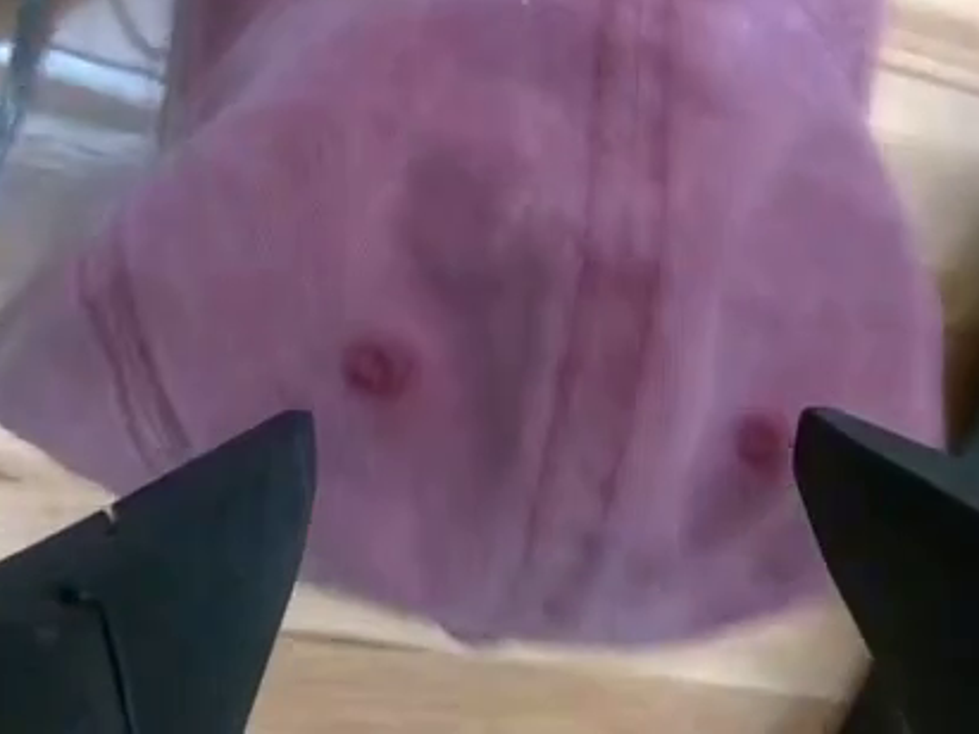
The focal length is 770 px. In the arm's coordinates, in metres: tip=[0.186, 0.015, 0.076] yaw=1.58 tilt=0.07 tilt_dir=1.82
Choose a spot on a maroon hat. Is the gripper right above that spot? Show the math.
Maroon hat: at (513, 232)
Going straight down, the gripper lands at: (545, 355)
Error right in the picture: about -0.006 m
Error up in the picture: about 0.021 m
Picture right, in the arm's axes = (cos(yaw), sin(yaw)) = (cos(1.58), sin(1.58)) = (-0.009, 1.000)
Picture up, in the arm's axes = (-sin(yaw), cos(yaw)) = (-1.000, -0.009)
Move = error right * picture right + error up * picture up = -0.006 * (-0.009, 1.000) + 0.021 * (-1.000, -0.009) = (-0.021, -0.006) m
Target = tip + move = (0.186, 0.015) + (-0.021, -0.006) = (0.165, 0.009) m
Length of the move = sqrt((-0.021)^2 + (-0.006)^2) = 0.022 m
Lined up (within 0.02 m)? 0.022 >= 0.02, so no
